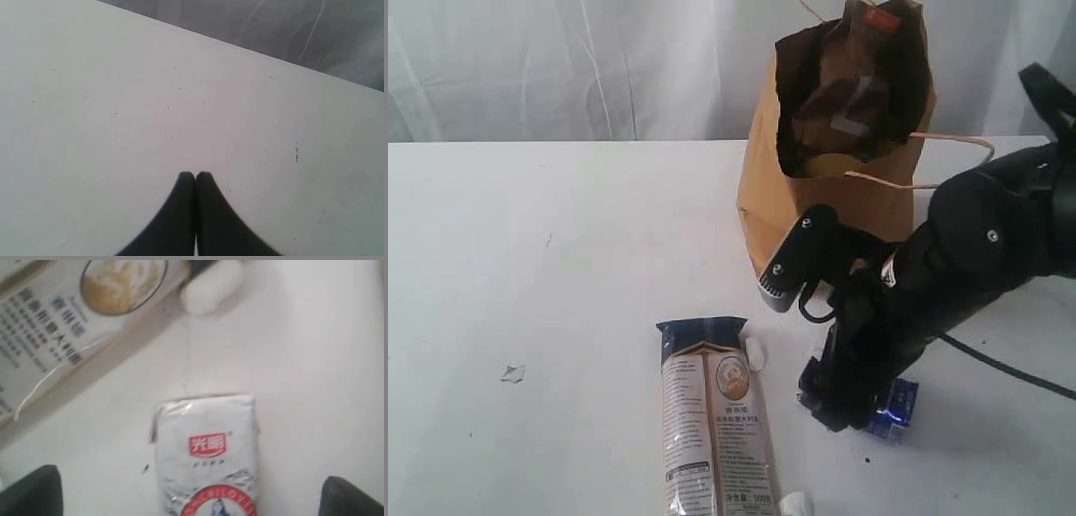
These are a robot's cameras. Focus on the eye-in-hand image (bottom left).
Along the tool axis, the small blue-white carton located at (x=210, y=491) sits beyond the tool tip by 30 millimeters.
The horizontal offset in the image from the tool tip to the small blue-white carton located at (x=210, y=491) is 8 millimeters right.
